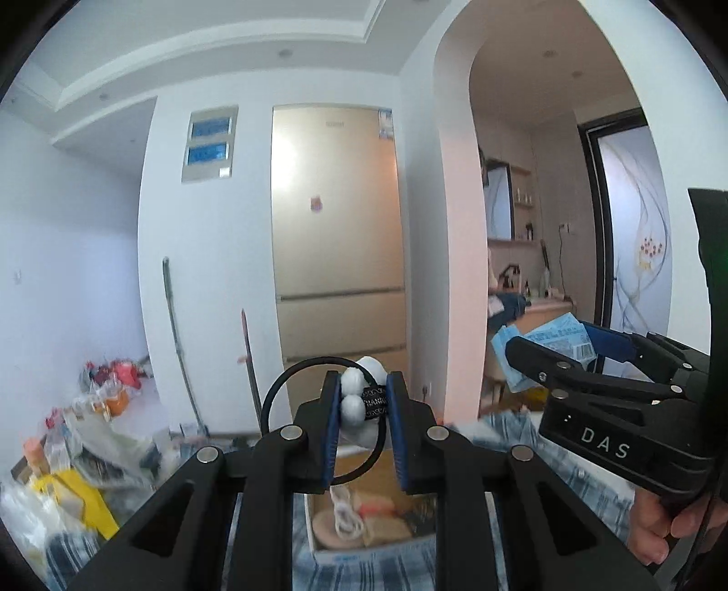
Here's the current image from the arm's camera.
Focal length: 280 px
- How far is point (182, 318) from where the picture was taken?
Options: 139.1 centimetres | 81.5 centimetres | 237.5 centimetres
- 139.1 centimetres
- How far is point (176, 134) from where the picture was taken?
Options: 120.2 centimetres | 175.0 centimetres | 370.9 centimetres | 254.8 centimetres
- 120.2 centimetres
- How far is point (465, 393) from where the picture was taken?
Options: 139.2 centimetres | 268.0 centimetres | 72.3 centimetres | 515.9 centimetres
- 139.2 centimetres
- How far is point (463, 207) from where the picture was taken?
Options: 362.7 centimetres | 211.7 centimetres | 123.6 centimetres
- 123.6 centimetres
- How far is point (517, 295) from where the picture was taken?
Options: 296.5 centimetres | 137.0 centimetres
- 137.0 centimetres
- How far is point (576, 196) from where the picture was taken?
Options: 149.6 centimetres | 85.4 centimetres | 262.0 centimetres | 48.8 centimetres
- 149.6 centimetres
